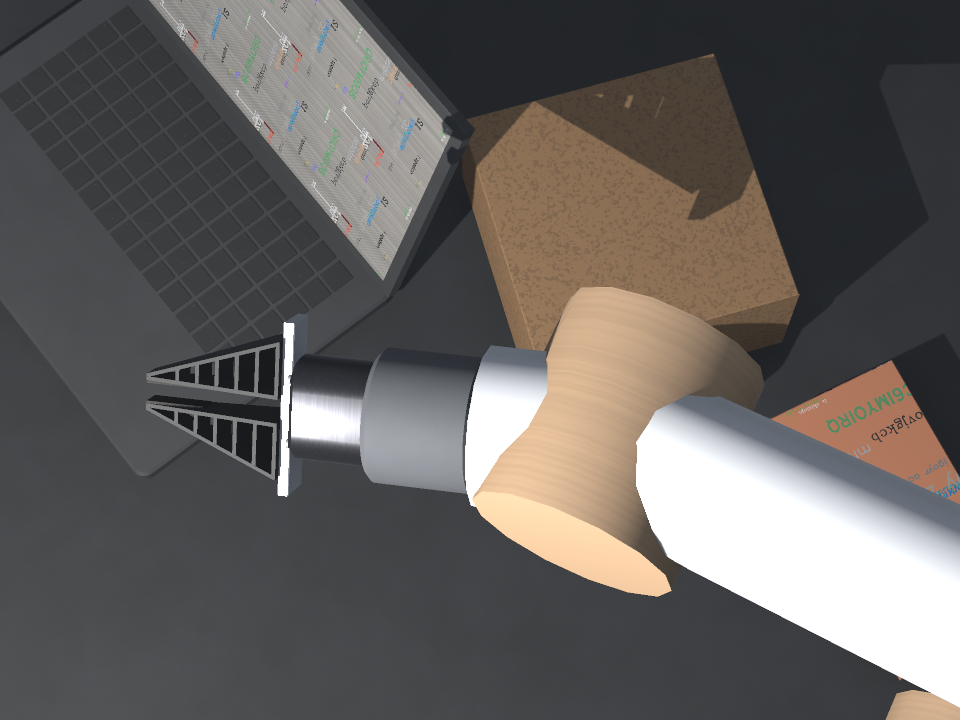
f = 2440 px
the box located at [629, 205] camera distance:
1.60 m.
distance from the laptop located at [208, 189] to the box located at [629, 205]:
0.30 m.
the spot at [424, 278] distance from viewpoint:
1.68 m.
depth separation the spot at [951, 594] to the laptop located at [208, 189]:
0.62 m.
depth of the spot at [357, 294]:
1.67 m.
